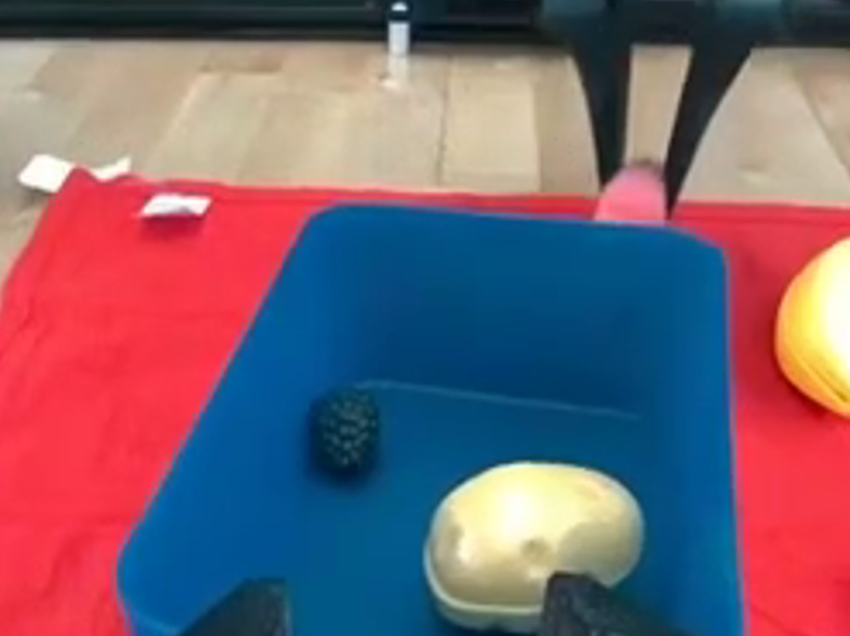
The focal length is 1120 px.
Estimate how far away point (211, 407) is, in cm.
26.8
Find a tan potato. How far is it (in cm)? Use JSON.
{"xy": [542, 517], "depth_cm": 28.2}
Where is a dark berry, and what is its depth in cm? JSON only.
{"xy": [345, 414], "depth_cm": 34.6}
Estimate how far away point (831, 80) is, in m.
0.594
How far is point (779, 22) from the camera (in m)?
0.384
